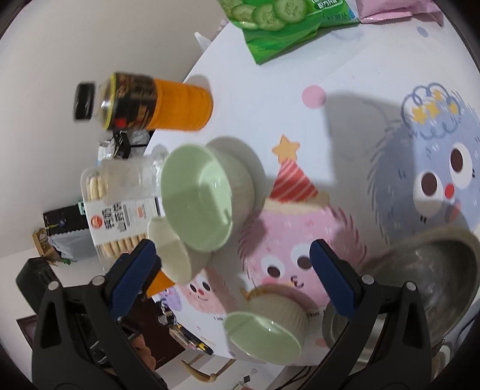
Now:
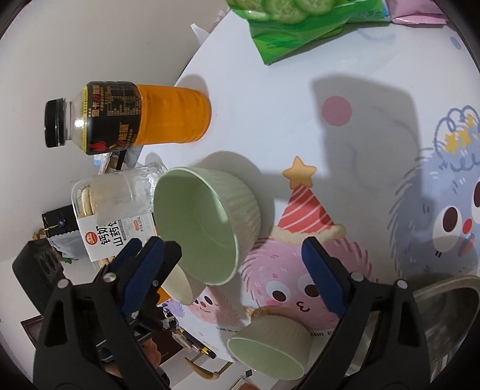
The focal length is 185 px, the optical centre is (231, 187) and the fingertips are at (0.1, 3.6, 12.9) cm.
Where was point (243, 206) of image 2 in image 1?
[239, 181]
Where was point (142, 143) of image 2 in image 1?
[155, 127]
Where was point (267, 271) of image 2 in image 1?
[261, 245]
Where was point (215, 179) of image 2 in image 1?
[217, 156]
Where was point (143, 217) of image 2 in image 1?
[147, 204]
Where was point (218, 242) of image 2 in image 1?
[216, 217]
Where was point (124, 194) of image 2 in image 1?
[132, 178]
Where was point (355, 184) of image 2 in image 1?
[333, 155]
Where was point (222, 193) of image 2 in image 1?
[222, 169]
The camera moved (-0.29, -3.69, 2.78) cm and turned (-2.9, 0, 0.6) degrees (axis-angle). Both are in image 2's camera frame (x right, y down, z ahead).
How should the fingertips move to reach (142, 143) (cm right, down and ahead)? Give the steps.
Match in image 1: (155, 127)
Lens distortion: too large to triangulate
Estimated depth ≈ 15.8 cm
Right of the camera ≈ -8.4 cm
Down from the camera ≈ -4.2 cm
Offset = (right, down, depth) - fingertips = (-8.4, -4.2, 15.8) - (0.1, 3.6, 12.9) = (-8.5, -7.8, 2.9) cm
Between the fingers? no
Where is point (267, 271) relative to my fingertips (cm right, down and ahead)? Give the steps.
Match in image 1: (261, 245)
Lens distortion: too large to triangulate
Estimated depth ≈ 19.7 cm
Right of the camera ≈ 4.2 cm
Down from the camera ≈ 9.8 cm
Offset = (right, down, depth) - fingertips = (4.2, 9.8, 19.7) - (0.1, 3.6, 12.9) = (4.1, 6.2, 6.8) cm
Between the fingers? no
